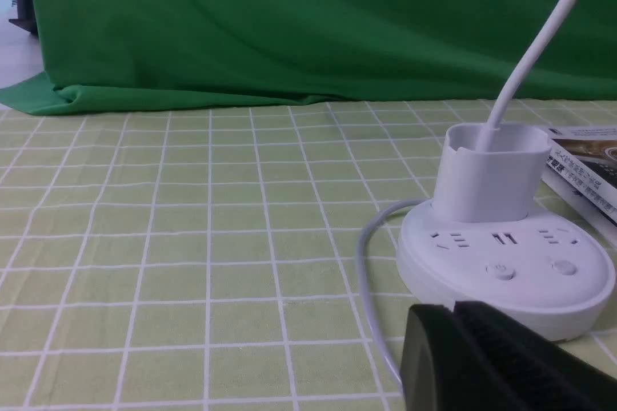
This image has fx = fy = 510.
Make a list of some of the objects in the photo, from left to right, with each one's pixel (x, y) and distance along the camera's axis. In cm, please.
1. white power plug: [482, 235]; 35.0 cm
2. white power strip: [540, 269]; 31.9 cm
3. book: [585, 157]; 43.5 cm

